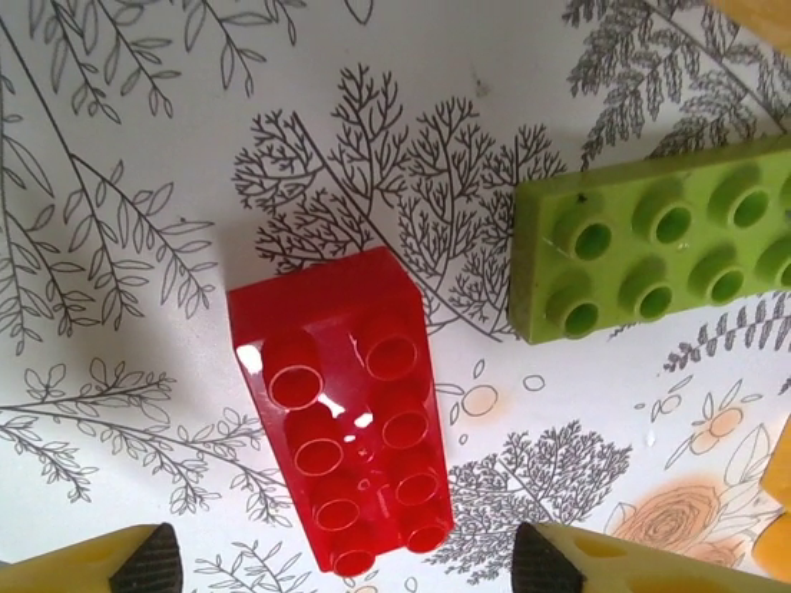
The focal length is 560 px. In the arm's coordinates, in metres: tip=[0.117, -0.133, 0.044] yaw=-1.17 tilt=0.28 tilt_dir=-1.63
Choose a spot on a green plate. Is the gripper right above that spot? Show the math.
Green plate: pixel (655, 237)
Spot straight below the gripper: (326, 482)
Error right in the picture ≈ 0.065 m
Error up in the picture ≈ 0.040 m
Picture right, in the arm's axes = (cos(yaw), sin(yaw)) = (cos(-1.17), sin(-1.17)) = (0.390, -0.921)
Picture up, in the arm's axes = (-sin(yaw), cos(yaw)) = (0.921, 0.390)
Move = error right * picture right + error up * picture up = 0.065 * (0.390, -0.921) + 0.040 * (0.921, 0.390) = (0.062, -0.044) m
Goal = tip + move = (0.117, -0.133) + (0.062, -0.044) = (0.179, -0.177) m
Distance to move = sqrt(0.062^2 + (-0.044)^2) = 0.076 m
Lined up (within 0.02 m)? 0.076 >= 0.02, so no
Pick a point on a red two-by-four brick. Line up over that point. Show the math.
Red two-by-four brick: pixel (340, 407)
Spot straight below the gripper: (326, 482)
Error right in the picture ≈ 0.003 m
Error up in the picture ≈ 0.017 m
Picture right, in the arm's axes = (cos(yaw), sin(yaw)) = (cos(-1.17), sin(-1.17)) = (0.390, -0.921)
Picture up, in the arm's axes = (-sin(yaw), cos(yaw)) = (0.921, 0.390)
Move = error right * picture right + error up * picture up = 0.003 * (0.390, -0.921) + 0.017 * (0.921, 0.390) = (0.017, 0.004) m
Goal = tip + move = (0.117, -0.133) + (0.017, 0.004) = (0.134, -0.129) m
Distance to move = sqrt(0.017^2 + 0.004^2) = 0.017 m
Lined up before the move (within 0.02 m)? 0.017 < 0.02, so yes
